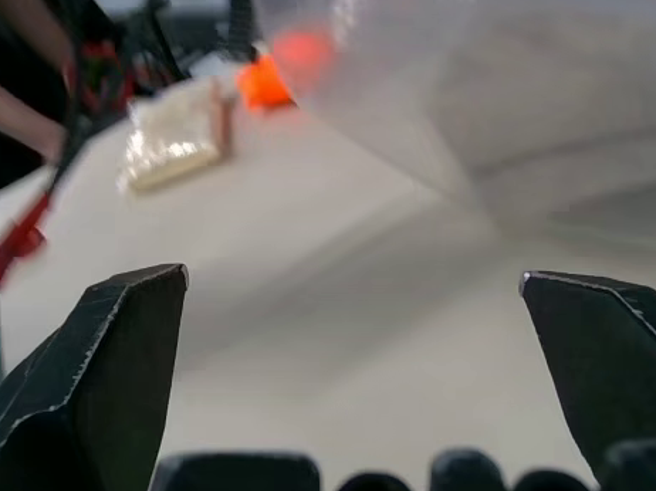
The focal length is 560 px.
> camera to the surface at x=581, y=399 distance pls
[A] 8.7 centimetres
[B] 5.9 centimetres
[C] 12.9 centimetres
A
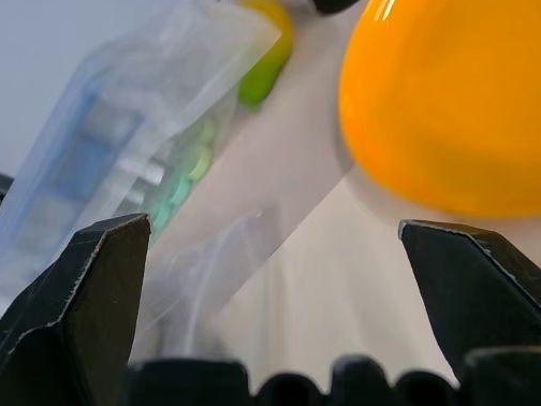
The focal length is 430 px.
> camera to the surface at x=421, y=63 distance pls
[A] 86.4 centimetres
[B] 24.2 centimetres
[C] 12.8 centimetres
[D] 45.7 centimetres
B
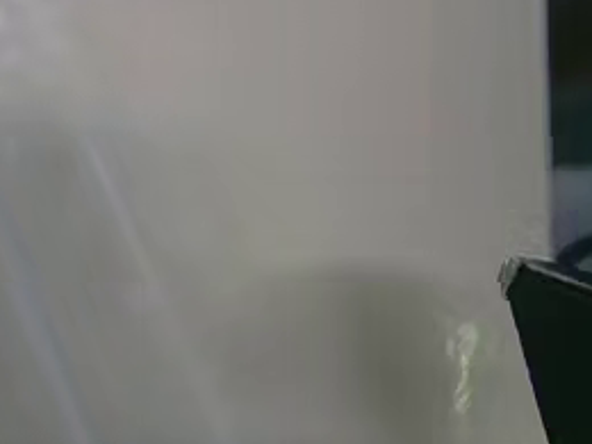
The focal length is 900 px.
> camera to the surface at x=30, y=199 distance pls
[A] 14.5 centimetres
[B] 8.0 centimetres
A
